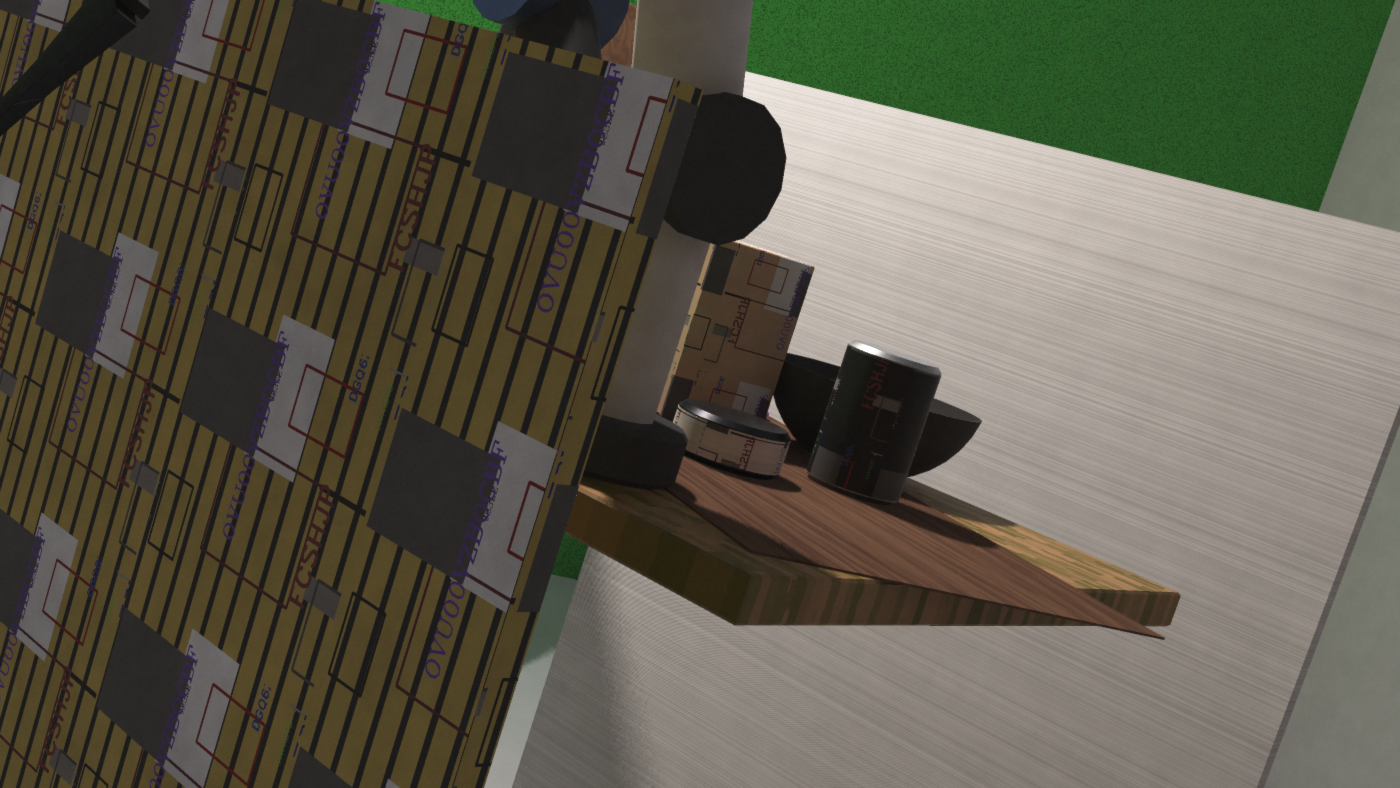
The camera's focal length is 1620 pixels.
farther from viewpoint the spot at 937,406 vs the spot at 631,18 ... the spot at 631,18
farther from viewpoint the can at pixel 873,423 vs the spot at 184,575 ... the can at pixel 873,423
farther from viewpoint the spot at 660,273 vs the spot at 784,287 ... the spot at 784,287
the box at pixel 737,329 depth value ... 1.3 m
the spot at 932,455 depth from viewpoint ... 1.3 m
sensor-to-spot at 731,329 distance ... 1.3 m
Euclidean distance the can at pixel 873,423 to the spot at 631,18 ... 1.8 m
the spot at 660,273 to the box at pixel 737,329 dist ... 0.4 m
